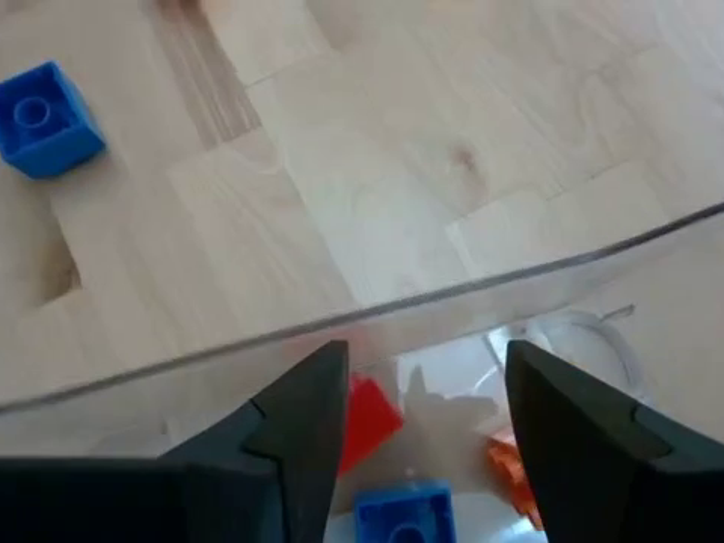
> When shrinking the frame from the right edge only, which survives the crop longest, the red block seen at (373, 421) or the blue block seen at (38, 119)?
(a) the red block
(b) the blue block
b
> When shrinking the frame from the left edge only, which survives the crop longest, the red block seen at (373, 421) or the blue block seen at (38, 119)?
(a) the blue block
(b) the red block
b
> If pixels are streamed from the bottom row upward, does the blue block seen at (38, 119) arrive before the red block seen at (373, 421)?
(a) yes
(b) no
b
